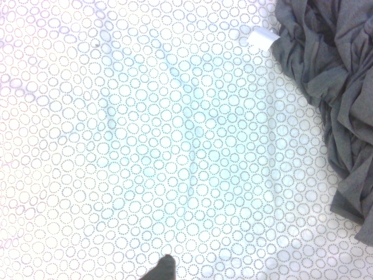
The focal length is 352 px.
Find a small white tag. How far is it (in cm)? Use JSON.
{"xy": [263, 37], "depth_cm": 49.3}
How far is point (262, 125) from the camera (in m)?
0.511
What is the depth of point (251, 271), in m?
0.509
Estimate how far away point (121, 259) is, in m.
0.511
